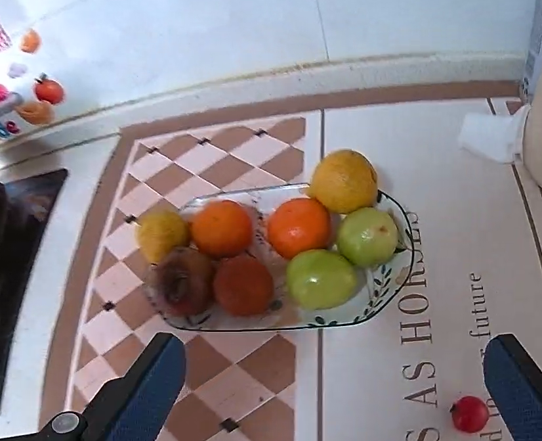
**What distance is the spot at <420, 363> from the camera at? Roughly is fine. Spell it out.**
Thirty-two centimetres.

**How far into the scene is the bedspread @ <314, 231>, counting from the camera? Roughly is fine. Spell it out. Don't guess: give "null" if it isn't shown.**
null

